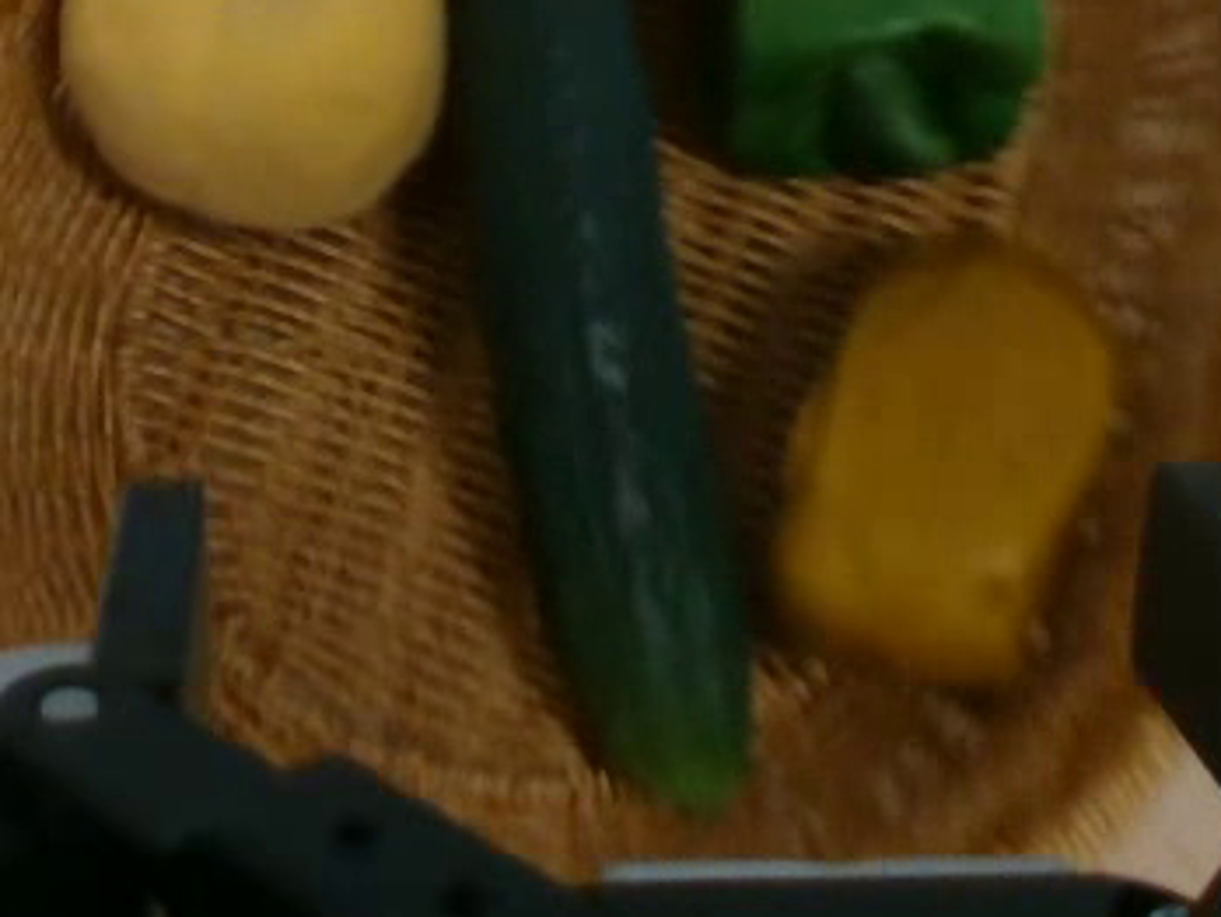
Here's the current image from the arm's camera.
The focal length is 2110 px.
Point to the long dark cucumber, then give the depth in cm.
(565, 222), 39.9 centimetres
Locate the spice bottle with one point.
I don't see a spice bottle.
